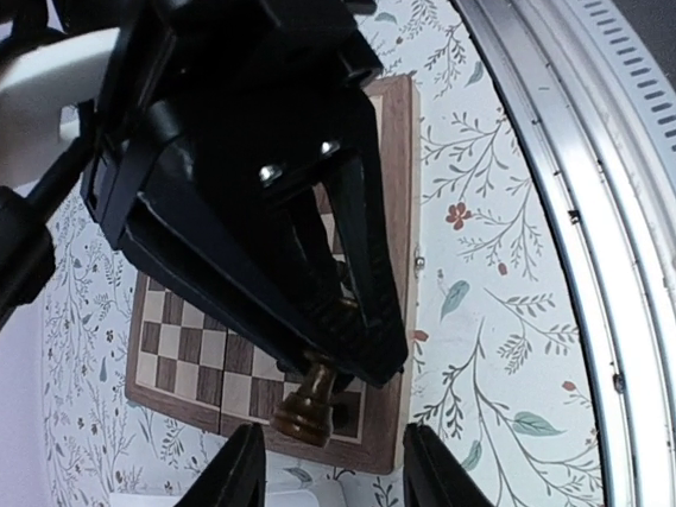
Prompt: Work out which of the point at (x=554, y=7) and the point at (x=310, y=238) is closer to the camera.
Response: The point at (x=310, y=238).

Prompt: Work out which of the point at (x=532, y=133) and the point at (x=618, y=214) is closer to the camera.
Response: The point at (x=618, y=214).

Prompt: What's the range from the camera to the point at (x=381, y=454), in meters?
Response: 0.233 meters.

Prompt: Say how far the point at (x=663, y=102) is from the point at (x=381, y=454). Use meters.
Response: 0.308 meters.

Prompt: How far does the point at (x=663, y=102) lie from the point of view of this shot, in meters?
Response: 0.209 meters.

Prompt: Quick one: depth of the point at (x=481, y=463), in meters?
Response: 0.225 meters.

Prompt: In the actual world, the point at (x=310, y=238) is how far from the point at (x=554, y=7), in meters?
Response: 0.307 meters.

